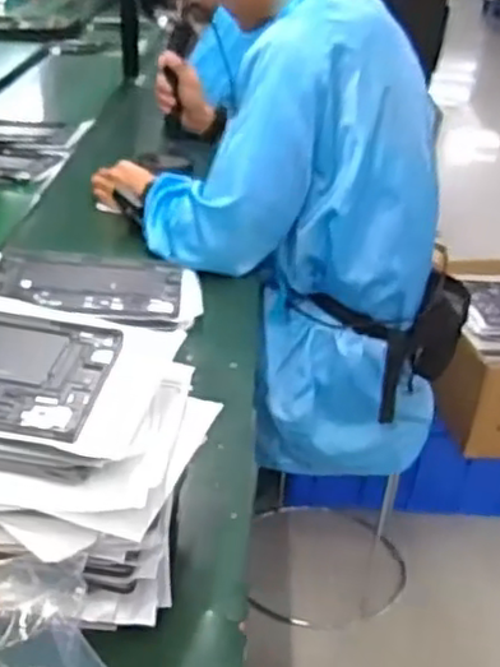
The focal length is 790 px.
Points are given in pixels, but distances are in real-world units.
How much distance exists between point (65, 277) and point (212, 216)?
0.216m

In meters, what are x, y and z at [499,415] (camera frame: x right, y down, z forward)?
(0.471, 0.164, 1.571)

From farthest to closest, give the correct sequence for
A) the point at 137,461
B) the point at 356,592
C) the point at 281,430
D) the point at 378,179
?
the point at 356,592
the point at 281,430
the point at 378,179
the point at 137,461

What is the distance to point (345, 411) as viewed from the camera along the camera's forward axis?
4.256ft

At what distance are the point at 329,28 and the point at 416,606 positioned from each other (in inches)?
41.15

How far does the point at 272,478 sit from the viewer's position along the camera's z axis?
1.766 metres

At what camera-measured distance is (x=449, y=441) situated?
1639 millimetres

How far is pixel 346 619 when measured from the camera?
1.556 meters

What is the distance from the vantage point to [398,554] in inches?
64.28

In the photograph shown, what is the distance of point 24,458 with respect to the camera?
0.514m

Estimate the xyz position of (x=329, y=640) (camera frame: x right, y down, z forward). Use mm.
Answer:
(153, 570, 1419)

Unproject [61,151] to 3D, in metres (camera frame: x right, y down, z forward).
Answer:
(-0.382, -0.355, 1.663)

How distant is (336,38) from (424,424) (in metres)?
0.626

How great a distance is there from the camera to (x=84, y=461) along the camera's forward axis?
50.9 centimetres

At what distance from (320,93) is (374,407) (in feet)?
1.538

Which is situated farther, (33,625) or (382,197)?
(382,197)

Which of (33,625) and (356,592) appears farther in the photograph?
(356,592)

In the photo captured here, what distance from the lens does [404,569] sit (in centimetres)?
161.5

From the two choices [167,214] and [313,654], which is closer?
[167,214]

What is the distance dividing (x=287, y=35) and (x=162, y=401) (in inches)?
26.66

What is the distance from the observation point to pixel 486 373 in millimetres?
1523

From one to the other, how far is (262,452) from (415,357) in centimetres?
28.2

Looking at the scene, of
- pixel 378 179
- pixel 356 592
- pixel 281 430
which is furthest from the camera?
pixel 356 592
